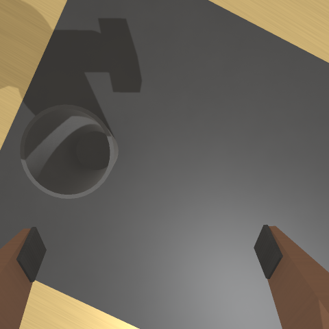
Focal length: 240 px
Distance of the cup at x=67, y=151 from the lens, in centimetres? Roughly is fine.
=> Around 24 cm.
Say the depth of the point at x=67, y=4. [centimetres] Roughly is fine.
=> About 25 cm from the camera.
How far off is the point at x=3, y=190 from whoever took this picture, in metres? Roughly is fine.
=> Somewhere near 0.26 m.
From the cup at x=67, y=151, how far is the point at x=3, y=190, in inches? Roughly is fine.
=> 4 in
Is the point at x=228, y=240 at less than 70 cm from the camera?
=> yes
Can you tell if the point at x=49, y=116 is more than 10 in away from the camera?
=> no
